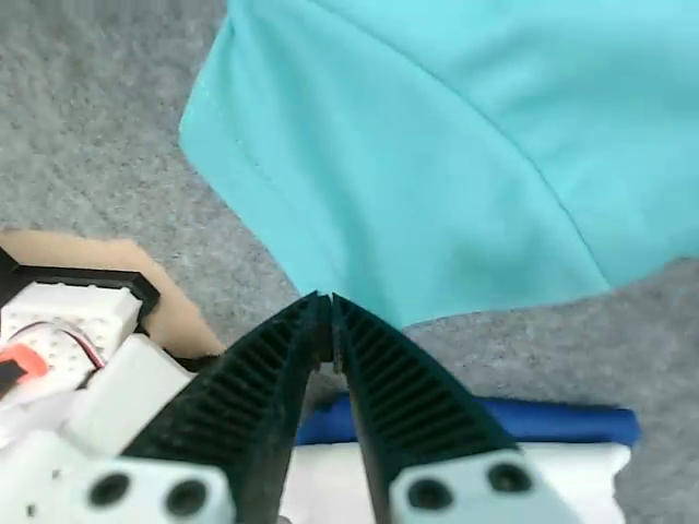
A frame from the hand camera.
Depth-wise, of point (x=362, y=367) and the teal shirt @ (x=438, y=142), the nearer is point (x=362, y=367).
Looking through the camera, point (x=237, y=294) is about 20.0 cm away.
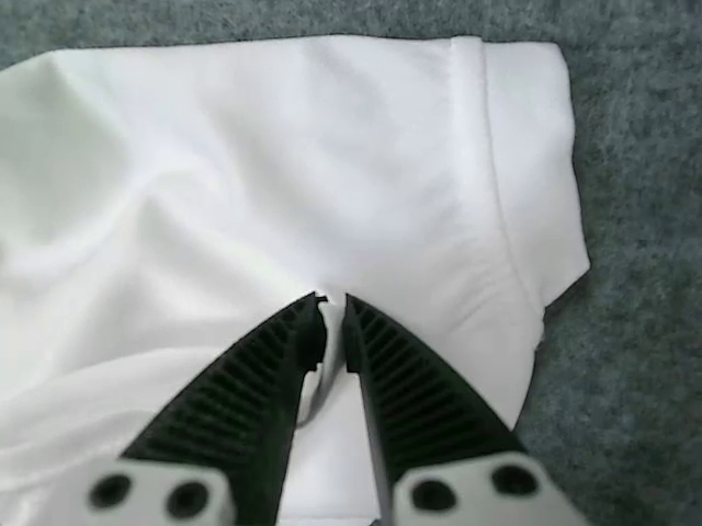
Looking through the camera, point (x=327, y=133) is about 15.3 cm away.
